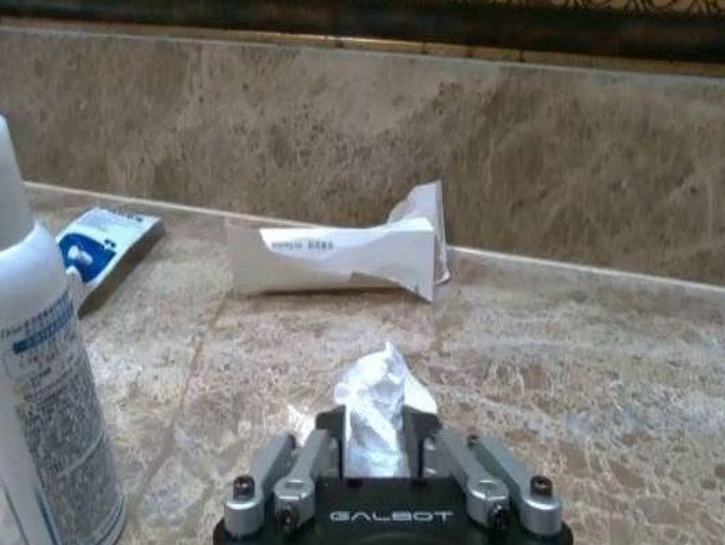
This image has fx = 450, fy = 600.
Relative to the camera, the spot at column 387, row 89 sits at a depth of 14.8 inches.
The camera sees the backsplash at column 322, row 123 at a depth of 15.7 inches.
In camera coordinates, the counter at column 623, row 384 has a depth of 11.3 inches.
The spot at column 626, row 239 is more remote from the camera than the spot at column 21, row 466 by 8.5 inches.
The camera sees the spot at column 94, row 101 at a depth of 17.2 inches.
